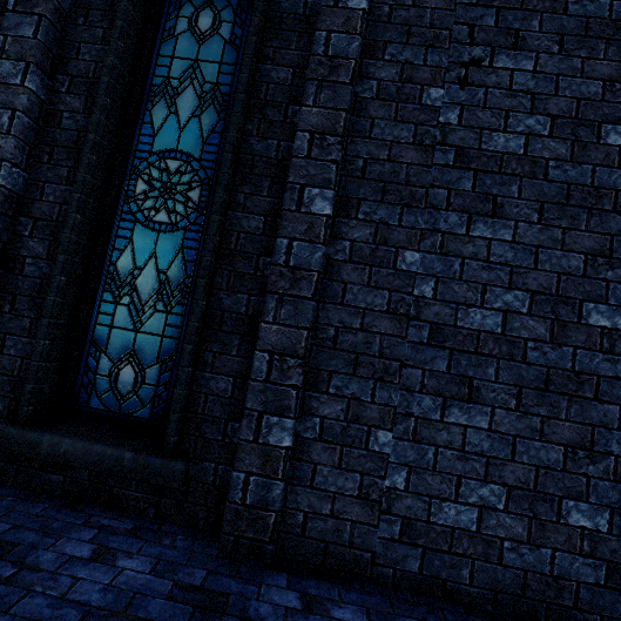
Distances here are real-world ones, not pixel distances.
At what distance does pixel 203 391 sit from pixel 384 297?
1785 millimetres

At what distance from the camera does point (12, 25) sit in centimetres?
340

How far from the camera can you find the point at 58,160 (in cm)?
355

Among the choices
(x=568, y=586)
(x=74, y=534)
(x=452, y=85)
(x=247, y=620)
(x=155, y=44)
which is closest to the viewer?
(x=247, y=620)

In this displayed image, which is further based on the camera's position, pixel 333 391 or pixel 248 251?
pixel 248 251

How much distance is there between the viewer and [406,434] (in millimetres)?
3078

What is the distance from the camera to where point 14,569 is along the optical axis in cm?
226

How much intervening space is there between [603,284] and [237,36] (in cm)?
422

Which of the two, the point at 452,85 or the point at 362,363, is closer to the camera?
the point at 362,363

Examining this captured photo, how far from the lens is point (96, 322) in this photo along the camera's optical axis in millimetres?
3618

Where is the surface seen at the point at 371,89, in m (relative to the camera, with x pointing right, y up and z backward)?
(0.54, 1.98, -3.39)

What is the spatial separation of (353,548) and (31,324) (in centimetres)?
346

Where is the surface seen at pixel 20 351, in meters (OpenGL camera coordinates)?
(-2.71, -0.38, -3.35)

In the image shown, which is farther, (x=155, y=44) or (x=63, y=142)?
(x=155, y=44)

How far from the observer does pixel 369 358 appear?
10.3 ft

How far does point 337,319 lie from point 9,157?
335 centimetres

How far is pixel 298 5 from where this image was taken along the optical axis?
3.71 m

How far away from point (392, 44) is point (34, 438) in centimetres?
470

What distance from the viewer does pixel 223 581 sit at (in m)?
2.59

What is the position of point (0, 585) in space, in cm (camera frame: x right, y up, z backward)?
(-183, -162, -212)

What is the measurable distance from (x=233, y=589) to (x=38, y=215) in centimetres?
365

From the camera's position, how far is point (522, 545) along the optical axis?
9.82 feet

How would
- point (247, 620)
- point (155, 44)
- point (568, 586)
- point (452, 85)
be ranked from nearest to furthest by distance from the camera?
point (247, 620) < point (568, 586) < point (452, 85) < point (155, 44)
